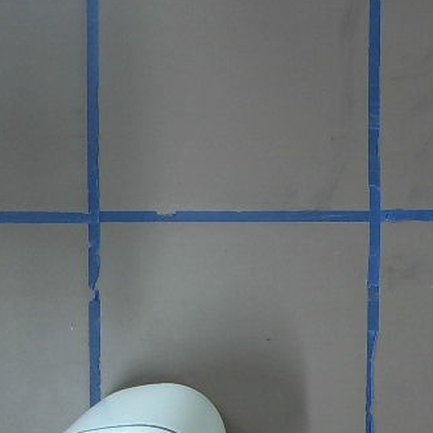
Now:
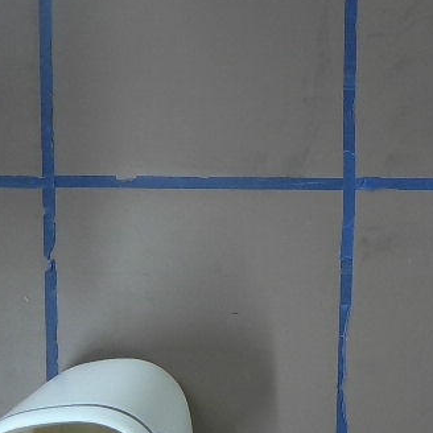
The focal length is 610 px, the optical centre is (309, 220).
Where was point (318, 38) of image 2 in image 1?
[345, 82]
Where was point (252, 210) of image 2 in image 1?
[284, 242]
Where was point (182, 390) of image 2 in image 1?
[219, 412]
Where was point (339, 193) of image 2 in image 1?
[366, 224]
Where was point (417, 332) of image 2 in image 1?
out of view
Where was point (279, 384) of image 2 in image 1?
[310, 408]
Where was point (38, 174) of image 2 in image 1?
[84, 210]
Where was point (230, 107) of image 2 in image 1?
[263, 146]
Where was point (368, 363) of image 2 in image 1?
[395, 386]
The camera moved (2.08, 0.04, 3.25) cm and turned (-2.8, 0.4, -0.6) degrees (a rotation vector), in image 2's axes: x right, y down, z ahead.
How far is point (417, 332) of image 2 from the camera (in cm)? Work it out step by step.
Match in image 1: out of view, so can't triangulate
Depth ≈ 51.1 cm
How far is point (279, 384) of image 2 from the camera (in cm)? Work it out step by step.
Match in image 1: (310, 408)
Lens distortion: small
Corrected for the turn = (310, 408) rotated by (2.8, -0.4, 0.6) degrees = (304, 376)
Parallax in x = 304 - 279 = 25 px
Pixels from centre = 304 - 309 = -5 px
Depth = (focal length · move right - pixels from centre · move ahead) / parallax = (610 · 2.08 - (-5) · 3.25) / 25 = (1268.8 - (-16.25)) / 25 = 1285.05 / 25 = 51.4 cm
